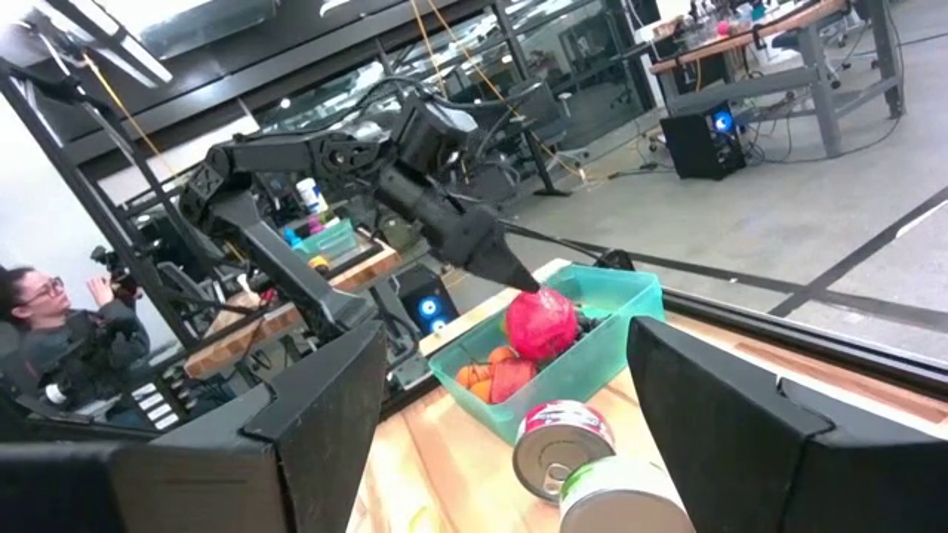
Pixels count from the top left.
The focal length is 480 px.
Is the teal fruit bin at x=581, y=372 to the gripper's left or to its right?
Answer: right
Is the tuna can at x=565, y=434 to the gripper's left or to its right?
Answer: right
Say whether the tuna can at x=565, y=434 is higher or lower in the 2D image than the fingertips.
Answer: lower
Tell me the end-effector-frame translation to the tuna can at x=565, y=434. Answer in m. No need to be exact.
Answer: right: 0.06 meters, then down: 0.20 meters, then forward: 0.21 meters
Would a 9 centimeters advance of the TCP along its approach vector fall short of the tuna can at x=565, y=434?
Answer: yes
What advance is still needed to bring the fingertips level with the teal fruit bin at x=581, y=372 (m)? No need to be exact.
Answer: 0.33 meters
